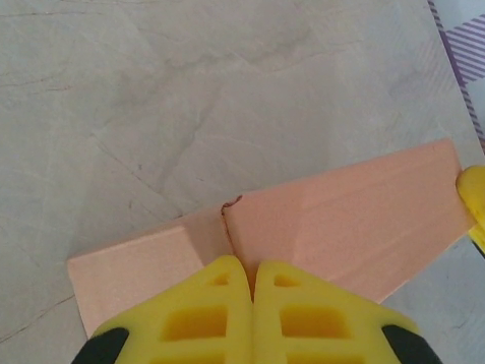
Is the box @ (x=337, y=224) sitting left or right of the fingertips? Reply in plain English. The answer is right.
Given the gripper's current pointing direction, how far ahead of the fingertips is the box @ (x=337, y=224)? Reply in plain English. The box @ (x=337, y=224) is 31mm ahead.
